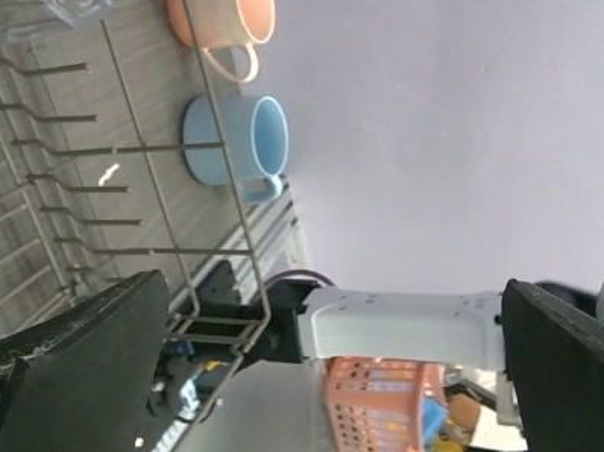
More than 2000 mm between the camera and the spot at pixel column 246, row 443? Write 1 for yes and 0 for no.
0

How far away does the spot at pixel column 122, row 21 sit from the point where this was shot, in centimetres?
The spot at pixel column 122, row 21 sits about 57.2 cm away.

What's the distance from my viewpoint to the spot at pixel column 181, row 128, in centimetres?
66.2 cm from the camera.

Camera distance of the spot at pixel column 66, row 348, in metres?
0.097 m from the camera.

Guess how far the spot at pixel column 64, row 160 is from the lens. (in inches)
20.0 in from the camera.

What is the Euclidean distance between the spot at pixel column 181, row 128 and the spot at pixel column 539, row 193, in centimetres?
They're about 47.8 cm apart.

